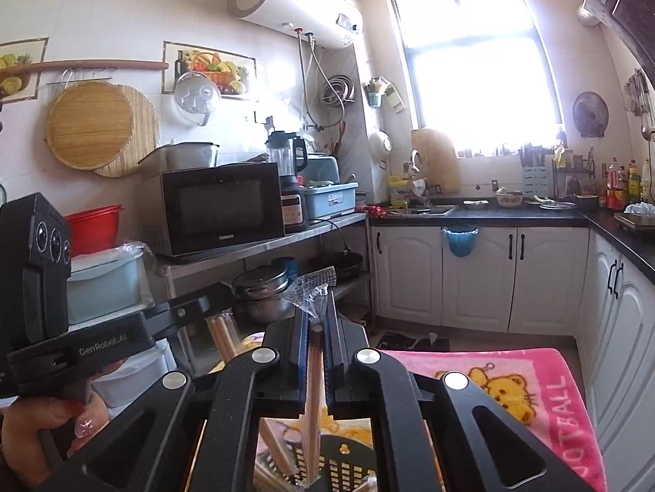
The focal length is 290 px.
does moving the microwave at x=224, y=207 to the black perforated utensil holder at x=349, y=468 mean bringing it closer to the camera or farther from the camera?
closer
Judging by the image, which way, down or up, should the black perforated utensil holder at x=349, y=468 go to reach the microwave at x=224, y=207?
up
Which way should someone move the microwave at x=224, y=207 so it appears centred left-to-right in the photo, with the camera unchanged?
right
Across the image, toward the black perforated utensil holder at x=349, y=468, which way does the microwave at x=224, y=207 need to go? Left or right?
right
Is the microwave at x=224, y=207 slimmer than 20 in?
yes
